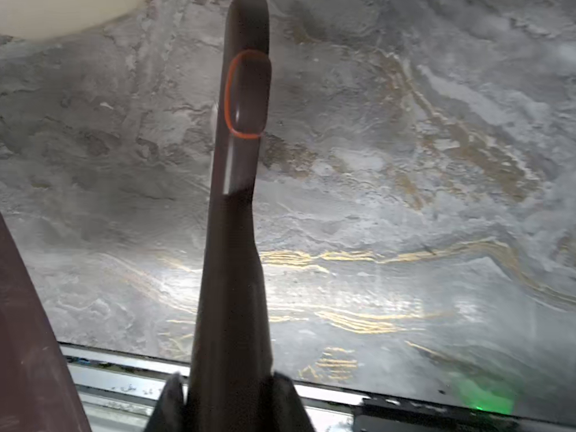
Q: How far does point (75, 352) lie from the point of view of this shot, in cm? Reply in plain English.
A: The distance between the lens and point (75, 352) is 41.4 cm.
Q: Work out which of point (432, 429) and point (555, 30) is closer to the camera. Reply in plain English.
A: Comparing point (432, 429) with point (555, 30), the nearer to the camera is point (555, 30).
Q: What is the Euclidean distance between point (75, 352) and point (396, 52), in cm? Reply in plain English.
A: Point (396, 52) lies at a distance from point (75, 352) of about 42.4 cm.
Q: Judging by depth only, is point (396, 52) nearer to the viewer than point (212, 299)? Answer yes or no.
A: no
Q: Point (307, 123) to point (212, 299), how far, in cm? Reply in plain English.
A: The straight-line distance between point (307, 123) and point (212, 299) is 23.9 cm.
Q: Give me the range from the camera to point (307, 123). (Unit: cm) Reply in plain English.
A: Point (307, 123) lies at roughly 32.3 cm from the camera.
